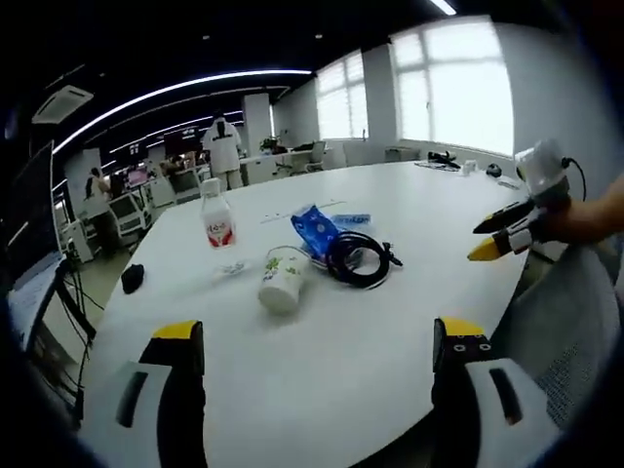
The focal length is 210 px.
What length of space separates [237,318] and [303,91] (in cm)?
592.3

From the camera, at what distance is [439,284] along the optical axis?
283 mm

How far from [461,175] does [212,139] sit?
2726 mm

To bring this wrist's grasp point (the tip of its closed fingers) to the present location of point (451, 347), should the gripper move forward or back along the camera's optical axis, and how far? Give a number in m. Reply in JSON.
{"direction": "back", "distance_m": 0.062}

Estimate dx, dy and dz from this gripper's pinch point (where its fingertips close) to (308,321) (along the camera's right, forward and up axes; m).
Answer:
(-0.010, 0.129, -0.067)

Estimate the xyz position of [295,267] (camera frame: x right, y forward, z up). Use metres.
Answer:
(-0.031, 0.279, -0.049)

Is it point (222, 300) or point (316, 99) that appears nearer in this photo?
point (222, 300)

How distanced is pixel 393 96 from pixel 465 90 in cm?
118.4

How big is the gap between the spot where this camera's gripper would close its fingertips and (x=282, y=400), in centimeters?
12.7

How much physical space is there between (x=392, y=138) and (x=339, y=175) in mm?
2262

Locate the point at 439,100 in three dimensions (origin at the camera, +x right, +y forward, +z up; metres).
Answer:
(1.533, 1.875, 1.660)

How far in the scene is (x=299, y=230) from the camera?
368 millimetres

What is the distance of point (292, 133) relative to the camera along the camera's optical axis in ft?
18.915

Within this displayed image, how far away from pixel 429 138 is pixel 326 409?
2.943 metres

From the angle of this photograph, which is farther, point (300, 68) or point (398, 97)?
point (300, 68)

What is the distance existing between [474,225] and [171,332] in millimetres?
630

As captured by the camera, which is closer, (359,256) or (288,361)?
(288,361)

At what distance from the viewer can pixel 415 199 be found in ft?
2.153

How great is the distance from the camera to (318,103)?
4294mm

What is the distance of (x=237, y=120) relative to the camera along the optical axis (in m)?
5.281

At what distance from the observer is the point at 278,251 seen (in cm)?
30.1

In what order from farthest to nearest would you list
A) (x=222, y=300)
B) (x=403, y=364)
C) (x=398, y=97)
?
(x=398, y=97)
(x=222, y=300)
(x=403, y=364)

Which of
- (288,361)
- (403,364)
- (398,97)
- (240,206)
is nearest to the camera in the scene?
(403,364)

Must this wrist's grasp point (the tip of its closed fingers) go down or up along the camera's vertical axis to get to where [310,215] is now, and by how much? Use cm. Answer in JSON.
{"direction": "up", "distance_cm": 8.1}

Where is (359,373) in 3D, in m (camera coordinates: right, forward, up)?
(0.043, 0.177, -0.150)

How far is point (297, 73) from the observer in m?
3.936

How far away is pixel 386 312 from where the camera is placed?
9.92 inches
